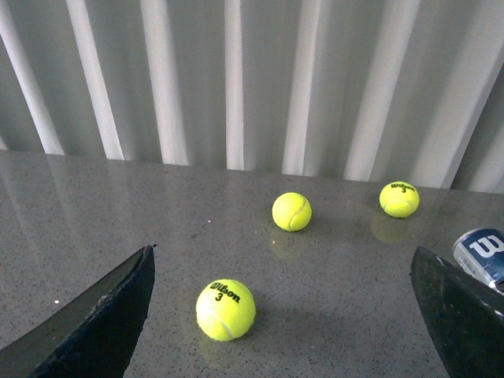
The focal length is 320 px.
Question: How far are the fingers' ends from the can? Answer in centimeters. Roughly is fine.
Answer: approx. 35 cm

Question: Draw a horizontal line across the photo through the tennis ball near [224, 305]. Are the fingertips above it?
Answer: yes

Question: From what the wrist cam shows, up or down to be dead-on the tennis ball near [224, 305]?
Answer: down

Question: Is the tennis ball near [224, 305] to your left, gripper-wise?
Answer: yes

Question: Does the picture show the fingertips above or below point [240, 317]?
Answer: above

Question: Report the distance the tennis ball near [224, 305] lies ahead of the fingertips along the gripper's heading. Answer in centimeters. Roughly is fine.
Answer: approx. 16 cm

